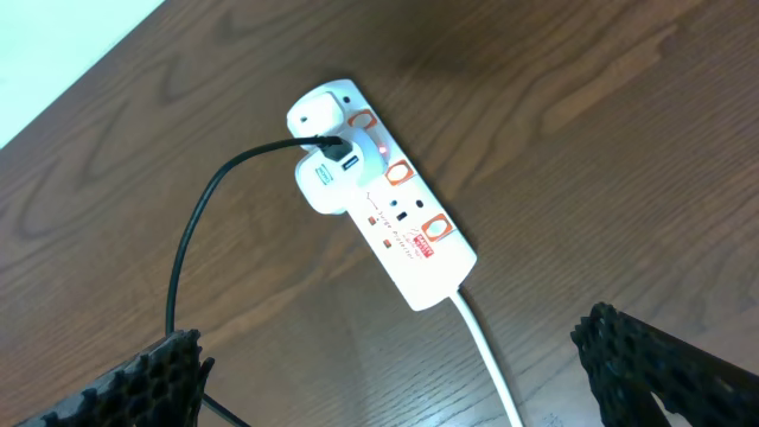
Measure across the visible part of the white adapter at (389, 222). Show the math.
Real size ≈ 20.4 cm
Edges: (300, 98), (443, 298)
Size in the image = √((443 − 300)² + (298 − 98)²) = 246 px
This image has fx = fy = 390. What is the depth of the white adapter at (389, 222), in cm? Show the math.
Depth = focal length × real size ÷ size in the image = 390 × 20.4 ÷ 246 = 32.3 cm
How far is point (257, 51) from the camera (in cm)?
37.7
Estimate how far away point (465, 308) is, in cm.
30.3
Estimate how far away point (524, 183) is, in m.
0.310
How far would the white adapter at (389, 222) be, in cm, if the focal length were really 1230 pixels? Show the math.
Depth = focal length × real size ÷ size in the image = 1230 × 20.4 ÷ 246 = 102.0 cm
